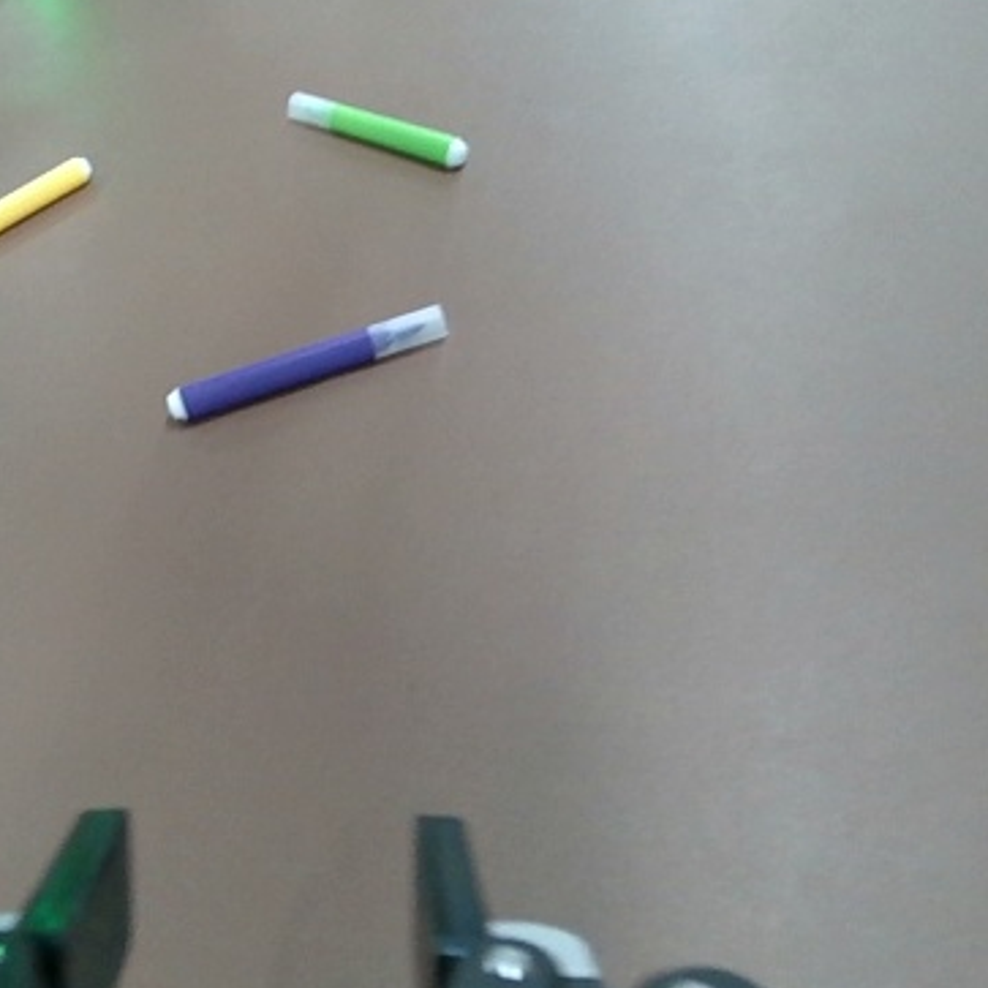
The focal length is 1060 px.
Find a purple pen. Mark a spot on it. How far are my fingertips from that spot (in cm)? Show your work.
Where the fingertips would meet: pixel (277, 875), depth ≈ 16.4 cm
Purple pen: pixel (216, 393), depth ≈ 47.9 cm
Ahead = object depth − fingertip depth = 47.9 − 16.4 = 31.5 cm
Right of the fingertips ≈ -4.8 cm
Down from the fingertips ≈ -10.4 cm
Straight-line distance = √(ahead² + right² + down²) = √(31.5² + (-4.8)² + (-10.4)²) = 33.5 cm
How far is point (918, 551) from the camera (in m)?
0.374
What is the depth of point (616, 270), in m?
0.506
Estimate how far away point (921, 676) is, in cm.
34.3
